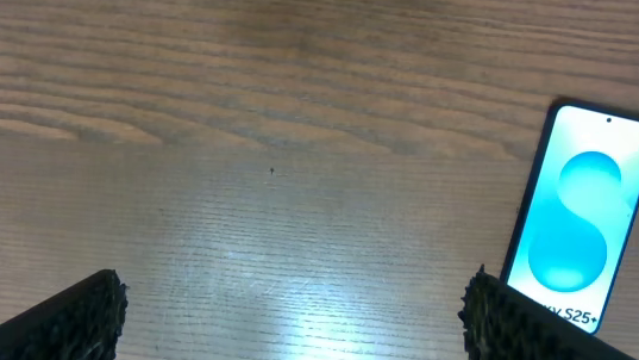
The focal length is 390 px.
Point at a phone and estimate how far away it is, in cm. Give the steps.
Position in the image: (600, 140)
Opposite edges: (525, 194), (631, 228)
Apparent span = √((631 − 525)² + (228 − 194)²) = 111 px
True span ≈ 7.7 cm
Distance = focal length × true span / apparent span = 390 × 7.7 / 111 = 27.1 cm
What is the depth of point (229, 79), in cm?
26.6
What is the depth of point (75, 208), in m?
0.275
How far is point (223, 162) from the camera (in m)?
0.272
